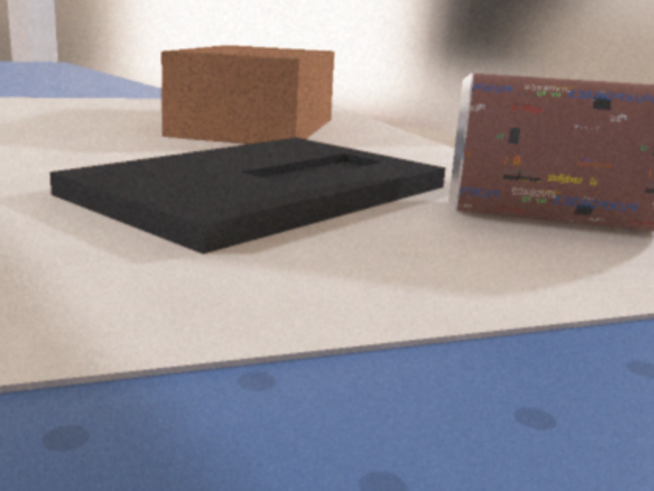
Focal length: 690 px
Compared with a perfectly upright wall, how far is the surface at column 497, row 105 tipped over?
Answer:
Around 42 deg.
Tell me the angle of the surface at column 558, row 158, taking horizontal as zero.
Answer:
Around 86 deg.
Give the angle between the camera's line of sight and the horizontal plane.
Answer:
Around 18 deg.
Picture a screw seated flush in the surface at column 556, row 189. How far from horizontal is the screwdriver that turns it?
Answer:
Around 21 deg.
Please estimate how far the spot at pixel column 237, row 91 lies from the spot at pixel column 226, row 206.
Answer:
Around 237 mm.
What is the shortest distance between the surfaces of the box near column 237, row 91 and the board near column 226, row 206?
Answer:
Around 24 mm.
